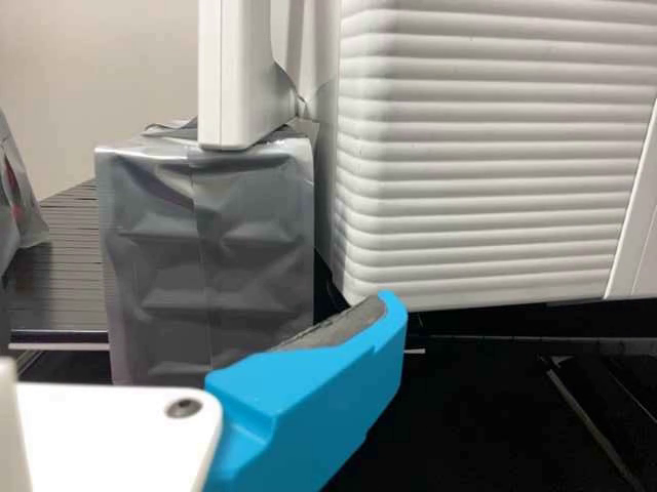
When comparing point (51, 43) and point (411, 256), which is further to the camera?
point (51, 43)

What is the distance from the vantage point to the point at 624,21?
175mm

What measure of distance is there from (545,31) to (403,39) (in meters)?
0.06

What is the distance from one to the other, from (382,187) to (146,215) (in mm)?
100

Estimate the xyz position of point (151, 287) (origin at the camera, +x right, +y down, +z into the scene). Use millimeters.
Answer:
(-80, 18, 204)

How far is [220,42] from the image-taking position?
0.17 meters

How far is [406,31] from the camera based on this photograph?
6.47 inches

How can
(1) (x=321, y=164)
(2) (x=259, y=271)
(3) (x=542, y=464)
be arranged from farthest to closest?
(3) (x=542, y=464) → (1) (x=321, y=164) → (2) (x=259, y=271)

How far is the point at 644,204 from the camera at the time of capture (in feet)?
0.68

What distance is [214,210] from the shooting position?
0.19 meters

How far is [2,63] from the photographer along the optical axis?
869 millimetres

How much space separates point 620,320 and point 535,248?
0.16 m

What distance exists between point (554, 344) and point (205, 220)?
0.24 metres

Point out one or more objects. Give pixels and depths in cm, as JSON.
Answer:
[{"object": "taped grey block", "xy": [206, 255], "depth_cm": 19.9}]

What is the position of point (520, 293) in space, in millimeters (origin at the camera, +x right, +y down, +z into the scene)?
(91, 22, 214)

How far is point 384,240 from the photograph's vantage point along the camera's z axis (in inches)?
7.56

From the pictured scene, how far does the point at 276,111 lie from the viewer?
240mm
